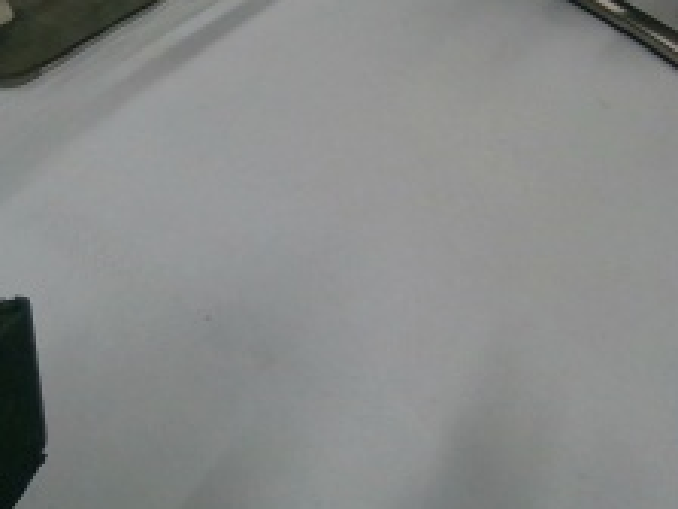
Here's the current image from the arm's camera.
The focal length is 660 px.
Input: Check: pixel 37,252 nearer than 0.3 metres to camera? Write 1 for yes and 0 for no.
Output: 1
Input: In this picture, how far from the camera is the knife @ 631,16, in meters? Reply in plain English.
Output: The camera is 0.275 metres from the knife @ 631,16.
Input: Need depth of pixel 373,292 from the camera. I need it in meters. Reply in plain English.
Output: It's about 0.167 metres away.
